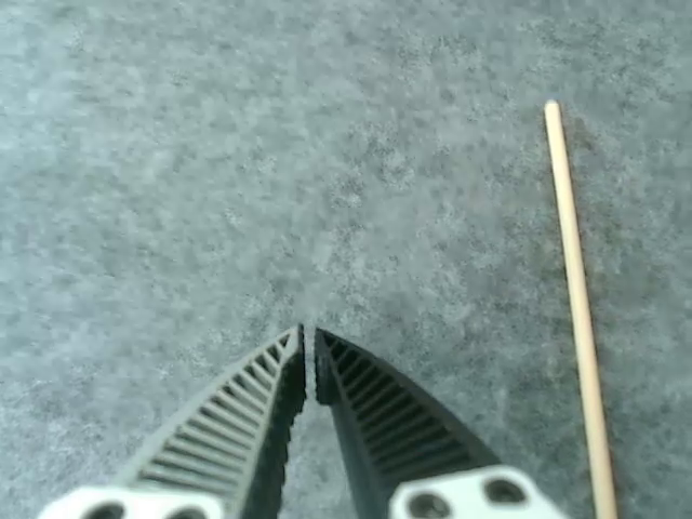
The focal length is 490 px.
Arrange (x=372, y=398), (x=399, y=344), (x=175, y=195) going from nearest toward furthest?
1. (x=372, y=398)
2. (x=399, y=344)
3. (x=175, y=195)

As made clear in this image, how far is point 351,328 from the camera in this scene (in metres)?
0.17

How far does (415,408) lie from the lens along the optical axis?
0.10 m

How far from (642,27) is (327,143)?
0.479 ft

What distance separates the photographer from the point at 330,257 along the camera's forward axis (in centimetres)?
17.9

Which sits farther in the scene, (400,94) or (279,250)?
(400,94)

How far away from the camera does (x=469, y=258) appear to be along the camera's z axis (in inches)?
6.95

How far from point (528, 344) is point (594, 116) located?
0.10 meters

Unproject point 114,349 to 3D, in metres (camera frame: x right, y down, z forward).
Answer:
(-0.081, 0.031, 0.172)

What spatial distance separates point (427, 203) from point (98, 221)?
0.415ft

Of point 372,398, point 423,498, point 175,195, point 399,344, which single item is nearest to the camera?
point 423,498

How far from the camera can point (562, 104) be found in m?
0.20

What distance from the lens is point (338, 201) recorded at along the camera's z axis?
0.19 meters

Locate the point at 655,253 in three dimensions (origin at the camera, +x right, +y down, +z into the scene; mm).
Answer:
(111, -3, 175)

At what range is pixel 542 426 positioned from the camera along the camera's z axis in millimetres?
156

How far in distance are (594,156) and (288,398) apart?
15.2 centimetres

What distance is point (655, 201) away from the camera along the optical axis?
0.18 m

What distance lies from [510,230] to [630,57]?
0.320 feet

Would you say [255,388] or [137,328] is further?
[137,328]

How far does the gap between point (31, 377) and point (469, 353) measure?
5.96 inches

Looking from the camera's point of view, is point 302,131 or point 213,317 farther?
point 302,131

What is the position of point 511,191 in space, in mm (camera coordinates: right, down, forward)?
(64, -26, 185)

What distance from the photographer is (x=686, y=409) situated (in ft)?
0.51
